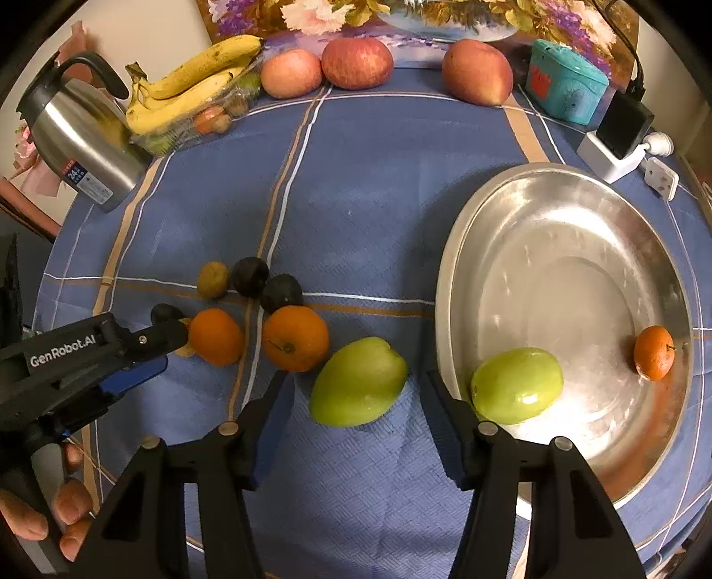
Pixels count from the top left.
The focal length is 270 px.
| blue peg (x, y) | blue peg not visible |
| Euclidean the green fruit seen at x=359, y=384–point x=476, y=336 | 71mm |
| point x=134, y=304 distance from lens | 193mm |
| point x=455, y=255 z distance from camera | 127mm |
